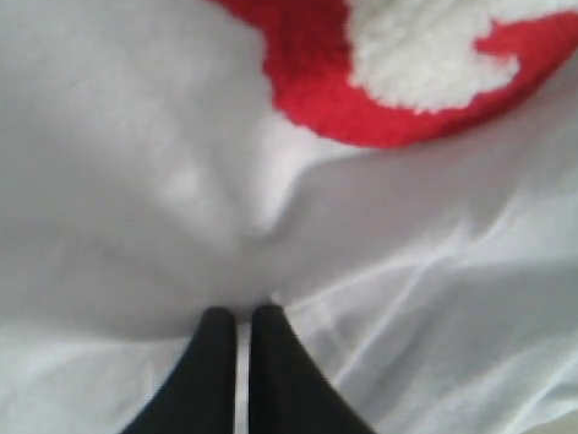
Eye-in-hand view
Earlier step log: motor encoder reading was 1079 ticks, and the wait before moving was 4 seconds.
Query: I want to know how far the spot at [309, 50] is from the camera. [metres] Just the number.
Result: 0.087
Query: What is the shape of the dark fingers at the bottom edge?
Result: They are tapered, narrowing toward their tips.
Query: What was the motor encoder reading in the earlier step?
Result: The motor encoder reading was 1079 ticks.
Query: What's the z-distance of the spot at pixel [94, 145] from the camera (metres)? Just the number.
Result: 0.101
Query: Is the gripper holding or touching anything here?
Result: The gripper's finger tips appear to be at the white fabric, touching or pinching a fold of it.
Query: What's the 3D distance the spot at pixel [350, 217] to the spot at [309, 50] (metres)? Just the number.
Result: 0.039
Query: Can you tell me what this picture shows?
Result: It is a close-up of wrinkled white fabric with a fuzzy red and white patch near the top and two dark gripper fingers at the bottom.
